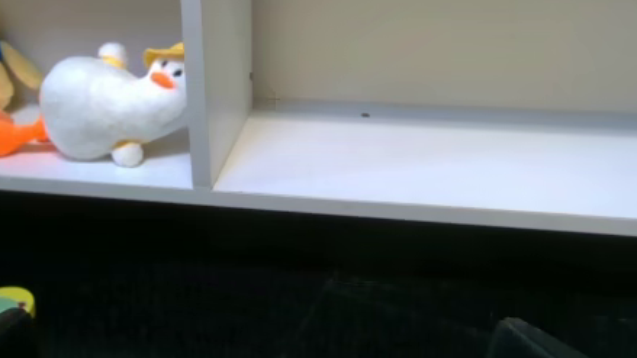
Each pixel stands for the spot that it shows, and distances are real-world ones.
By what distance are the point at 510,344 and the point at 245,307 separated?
0.273 metres

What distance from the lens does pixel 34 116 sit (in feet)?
1.361

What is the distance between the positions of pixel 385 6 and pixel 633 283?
0.306 m

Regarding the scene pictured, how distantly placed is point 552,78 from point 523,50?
4.2 cm

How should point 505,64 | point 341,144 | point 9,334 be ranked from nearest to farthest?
point 9,334
point 341,144
point 505,64

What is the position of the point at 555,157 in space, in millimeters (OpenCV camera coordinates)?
(185, -17, 400)

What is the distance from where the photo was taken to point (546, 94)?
487 millimetres

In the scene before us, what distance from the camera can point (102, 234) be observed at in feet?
1.368

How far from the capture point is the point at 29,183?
0.321 meters

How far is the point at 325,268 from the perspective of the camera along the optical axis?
1.287 feet

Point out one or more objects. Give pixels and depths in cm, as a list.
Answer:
- white plush duck (105, 106): 31.8 cm

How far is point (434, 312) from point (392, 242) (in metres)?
0.085

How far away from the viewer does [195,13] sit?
0.272 metres

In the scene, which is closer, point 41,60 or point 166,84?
point 166,84

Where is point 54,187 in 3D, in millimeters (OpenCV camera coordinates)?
(-190, 6, 322)

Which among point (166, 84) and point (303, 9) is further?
point (303, 9)

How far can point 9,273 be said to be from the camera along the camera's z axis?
0.363 metres

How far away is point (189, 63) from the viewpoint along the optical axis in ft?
0.927
